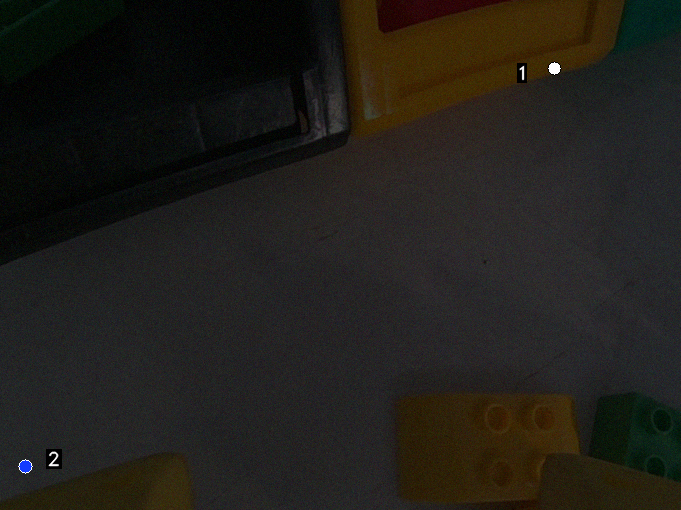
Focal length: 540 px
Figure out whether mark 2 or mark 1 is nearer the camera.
Mark 2

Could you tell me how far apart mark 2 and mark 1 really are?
21.7 centimeters

